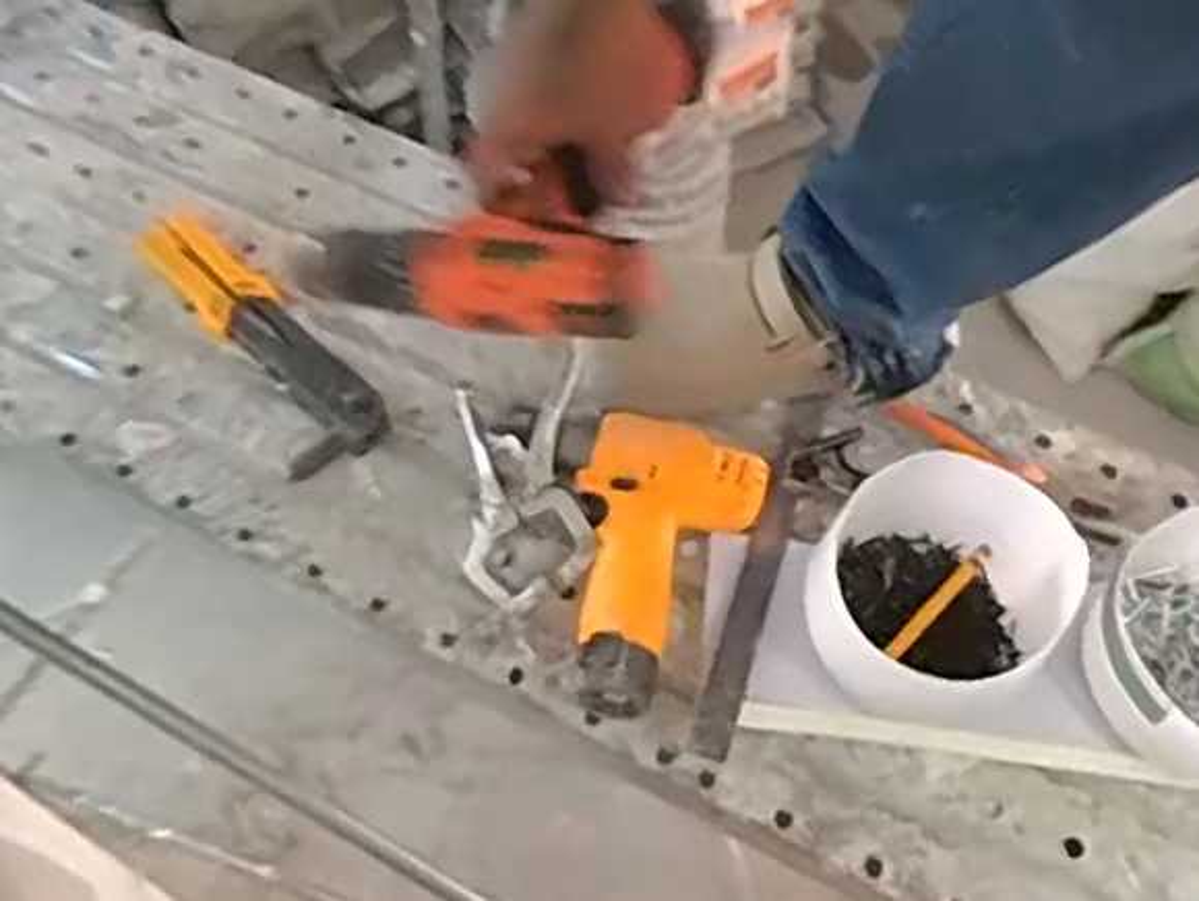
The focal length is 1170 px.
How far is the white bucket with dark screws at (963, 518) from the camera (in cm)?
71.2
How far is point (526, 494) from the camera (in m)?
0.744
